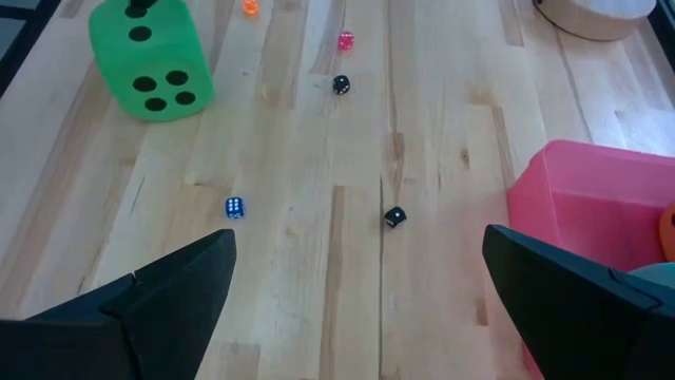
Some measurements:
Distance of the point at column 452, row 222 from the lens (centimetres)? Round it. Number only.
31
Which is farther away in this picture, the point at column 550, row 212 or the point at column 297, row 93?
point at column 297, row 93
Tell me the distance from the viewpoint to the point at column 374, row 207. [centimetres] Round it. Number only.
31
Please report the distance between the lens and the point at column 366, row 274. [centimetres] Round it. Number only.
28
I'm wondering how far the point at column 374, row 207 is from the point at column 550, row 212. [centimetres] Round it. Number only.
13
